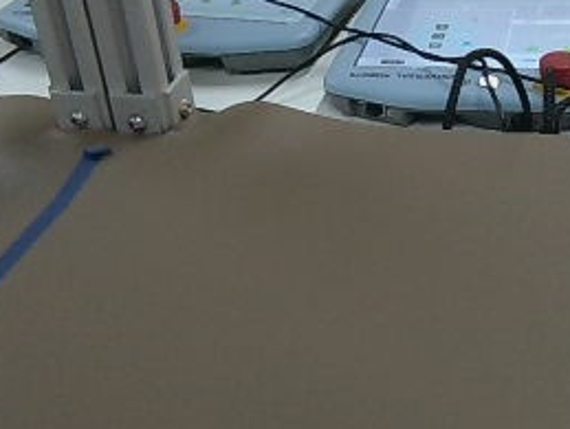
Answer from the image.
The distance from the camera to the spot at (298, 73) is 0.805 metres.
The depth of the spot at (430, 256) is 0.431 metres.
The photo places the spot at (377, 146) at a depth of 0.508 metres.
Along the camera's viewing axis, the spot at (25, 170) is 0.535 metres out.
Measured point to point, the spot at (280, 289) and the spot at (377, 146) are 0.114 metres apart.
